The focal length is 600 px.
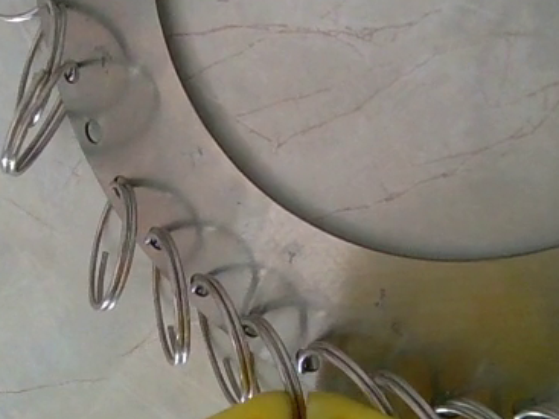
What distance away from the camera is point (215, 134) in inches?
3.94

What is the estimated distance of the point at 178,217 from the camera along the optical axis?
0.354ft

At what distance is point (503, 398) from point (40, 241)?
96mm

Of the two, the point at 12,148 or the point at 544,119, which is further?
the point at 12,148

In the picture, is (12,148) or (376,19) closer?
(376,19)

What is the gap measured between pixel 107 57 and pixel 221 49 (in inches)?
0.95

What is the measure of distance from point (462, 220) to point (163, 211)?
0.053 meters

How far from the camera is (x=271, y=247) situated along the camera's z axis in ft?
0.329

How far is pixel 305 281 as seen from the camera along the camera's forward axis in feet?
0.324

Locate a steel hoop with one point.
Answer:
(107, 14)

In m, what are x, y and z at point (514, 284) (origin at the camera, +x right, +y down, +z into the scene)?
(0.033, 0.010, 0.082)

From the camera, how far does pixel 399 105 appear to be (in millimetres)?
84

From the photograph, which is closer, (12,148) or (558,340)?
(558,340)

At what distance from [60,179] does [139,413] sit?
52 millimetres

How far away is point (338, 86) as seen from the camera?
0.087 m

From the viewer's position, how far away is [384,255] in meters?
0.091

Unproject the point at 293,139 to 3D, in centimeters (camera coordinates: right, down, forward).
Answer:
(0.2, -1.1, 9.3)

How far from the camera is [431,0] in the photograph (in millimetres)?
78
